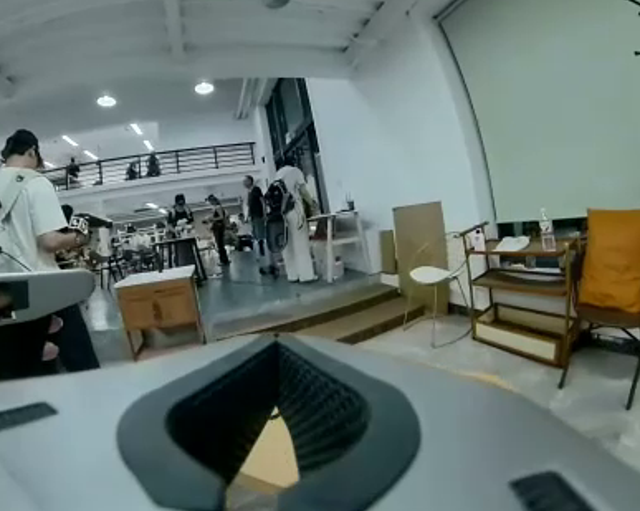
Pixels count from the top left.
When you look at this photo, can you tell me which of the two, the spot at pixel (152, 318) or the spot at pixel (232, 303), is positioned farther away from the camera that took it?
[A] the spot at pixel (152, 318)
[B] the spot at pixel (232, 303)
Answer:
[B] the spot at pixel (232, 303)
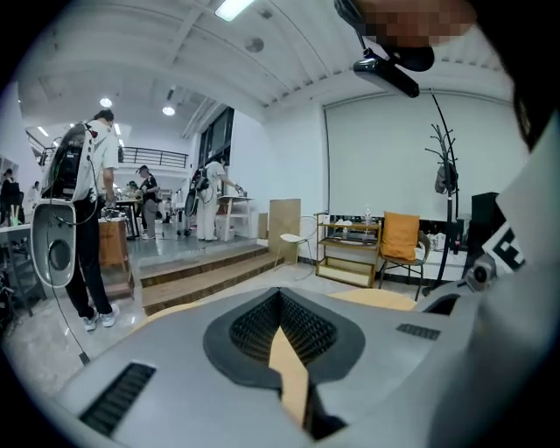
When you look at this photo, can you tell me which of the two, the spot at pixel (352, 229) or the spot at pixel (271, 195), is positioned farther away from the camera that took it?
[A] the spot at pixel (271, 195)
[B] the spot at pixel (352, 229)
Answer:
[A] the spot at pixel (271, 195)
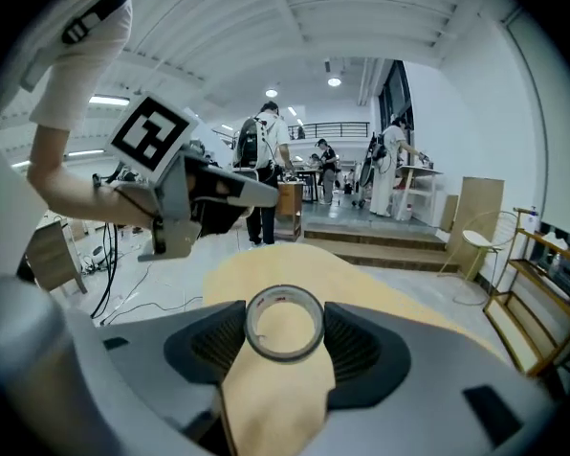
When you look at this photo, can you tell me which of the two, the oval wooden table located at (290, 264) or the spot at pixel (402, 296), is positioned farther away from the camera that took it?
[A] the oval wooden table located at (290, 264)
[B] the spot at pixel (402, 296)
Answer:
[A] the oval wooden table located at (290, 264)
